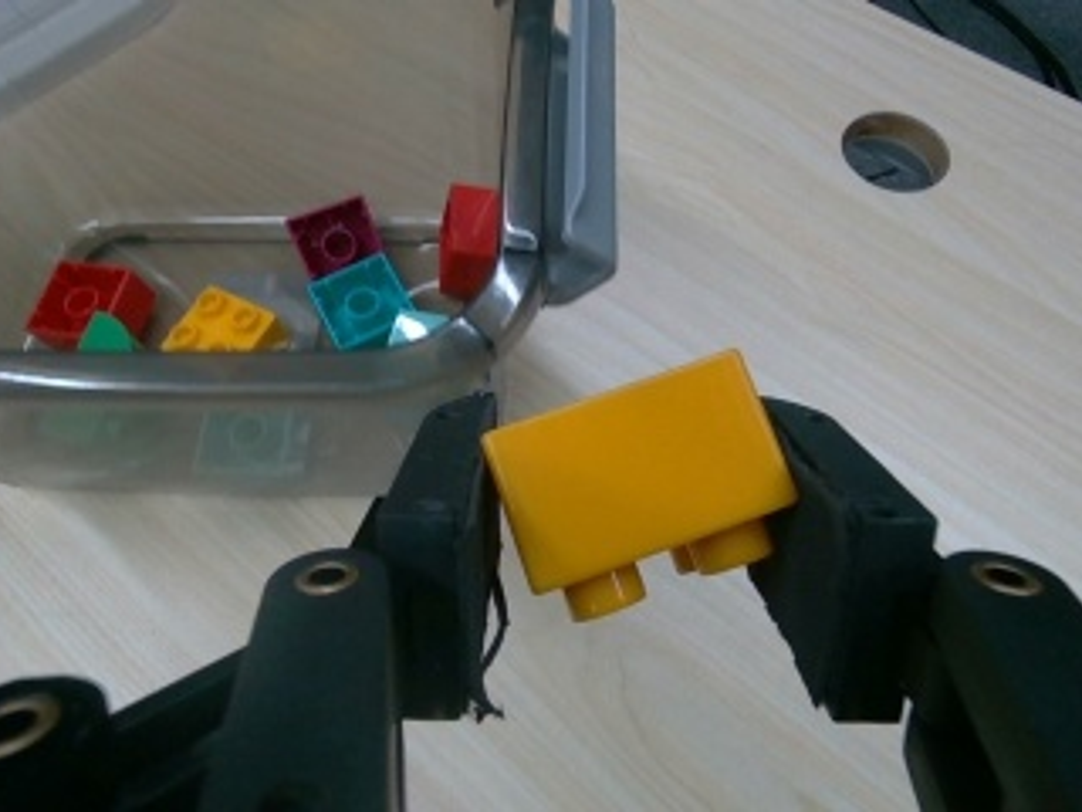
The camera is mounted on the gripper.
Q: how long is the glossy yellow brick at x=637, y=475
Tell me briefly.
A: Estimated 1.2 inches.
